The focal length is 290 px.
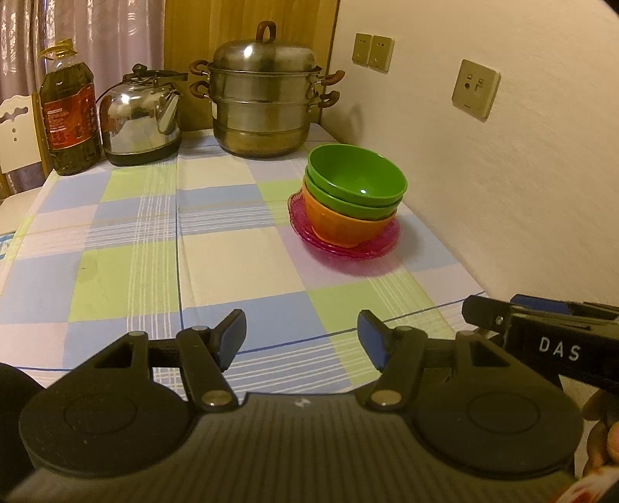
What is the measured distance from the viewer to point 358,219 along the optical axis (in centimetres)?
37.9

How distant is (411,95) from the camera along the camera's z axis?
1.715 feet

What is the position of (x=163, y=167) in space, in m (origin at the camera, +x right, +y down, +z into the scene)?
(-0.333, -0.184, 0.620)

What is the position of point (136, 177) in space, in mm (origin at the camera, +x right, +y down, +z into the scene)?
(-382, -155, 580)

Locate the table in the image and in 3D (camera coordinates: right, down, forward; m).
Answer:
(217, 251), at (-0.131, 0.011, 0.436)

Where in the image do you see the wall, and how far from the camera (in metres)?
[502, 193], 0.374 metres

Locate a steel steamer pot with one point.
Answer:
(262, 93)

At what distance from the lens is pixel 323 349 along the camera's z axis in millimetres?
333

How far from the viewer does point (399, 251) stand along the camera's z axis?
1.581ft

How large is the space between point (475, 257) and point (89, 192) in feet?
2.63

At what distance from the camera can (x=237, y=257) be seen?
1.422 ft

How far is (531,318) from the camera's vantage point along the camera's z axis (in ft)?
0.32

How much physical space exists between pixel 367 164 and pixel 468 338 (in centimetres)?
41.0

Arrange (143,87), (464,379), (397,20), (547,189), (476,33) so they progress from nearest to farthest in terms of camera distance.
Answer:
1. (464,379)
2. (547,189)
3. (476,33)
4. (397,20)
5. (143,87)

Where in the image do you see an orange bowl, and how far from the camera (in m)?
[346,226], 0.387 m

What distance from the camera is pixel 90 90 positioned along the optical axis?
497mm

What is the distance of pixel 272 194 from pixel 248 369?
1.196 ft

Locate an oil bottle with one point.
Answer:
(69,112)

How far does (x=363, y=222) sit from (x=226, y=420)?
1.138 ft

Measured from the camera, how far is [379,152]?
67.1 cm

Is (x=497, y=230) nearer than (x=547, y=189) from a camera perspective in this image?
No

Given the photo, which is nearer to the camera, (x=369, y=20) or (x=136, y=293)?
(x=136, y=293)

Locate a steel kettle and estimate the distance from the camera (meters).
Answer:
[141, 116], 0.563 meters
